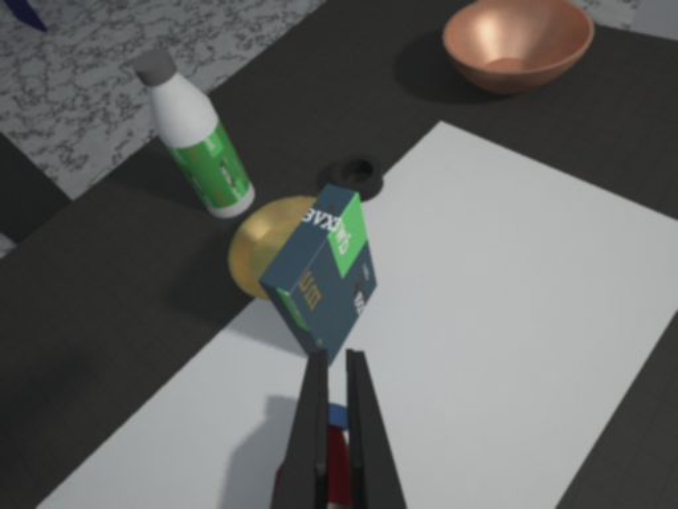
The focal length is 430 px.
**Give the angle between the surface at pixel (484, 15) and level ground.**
approximately 64 degrees

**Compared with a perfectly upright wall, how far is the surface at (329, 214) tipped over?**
approximately 90 degrees

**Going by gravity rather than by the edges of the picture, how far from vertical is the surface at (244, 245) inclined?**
approximately 32 degrees

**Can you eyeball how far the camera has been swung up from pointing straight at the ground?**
approximately 35 degrees

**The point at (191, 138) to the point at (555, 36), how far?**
approximately 402 mm

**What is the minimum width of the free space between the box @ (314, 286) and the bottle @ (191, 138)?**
approximately 144 mm

